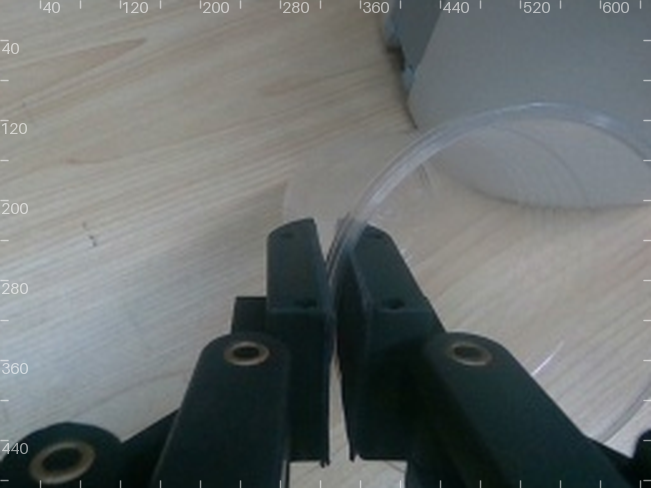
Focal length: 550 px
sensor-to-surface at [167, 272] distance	203 mm
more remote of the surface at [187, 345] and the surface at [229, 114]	The surface at [229, 114]
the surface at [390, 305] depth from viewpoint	86 mm
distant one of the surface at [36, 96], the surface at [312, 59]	The surface at [312, 59]
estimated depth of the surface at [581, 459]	57 mm
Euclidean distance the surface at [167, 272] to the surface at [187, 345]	30 mm
